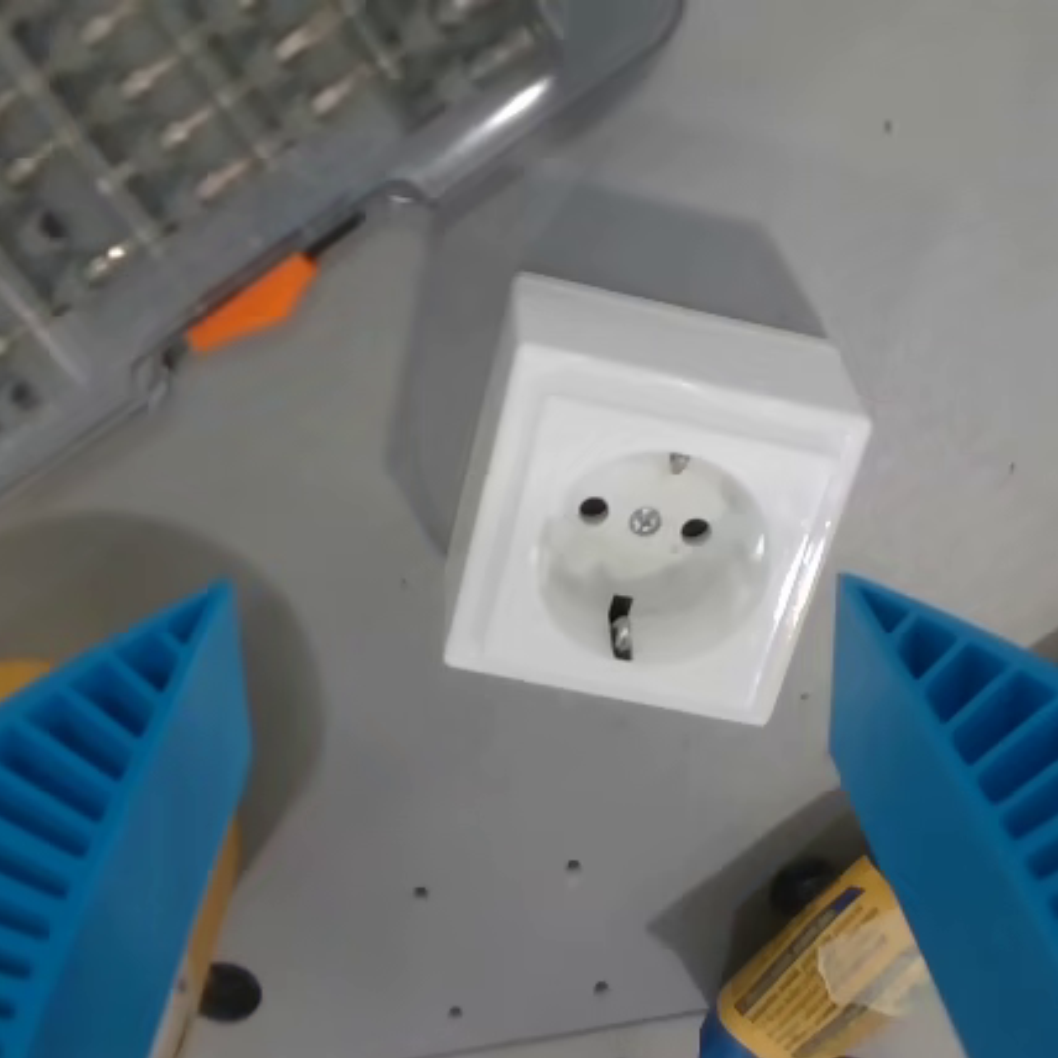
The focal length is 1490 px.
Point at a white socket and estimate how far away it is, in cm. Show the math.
Location: (663, 458)
Opposite edges: (613, 694), (698, 316)
Apparent size = √((698 − 613)² + (694 − 316)²) = 387 px
True size ≈ 7.2 cm
Depth = focal length × true size / apparent size = 1490 × 7.2 / 387 = 27.7 cm
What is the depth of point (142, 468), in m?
0.298
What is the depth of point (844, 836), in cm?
34.1
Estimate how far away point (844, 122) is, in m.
0.271
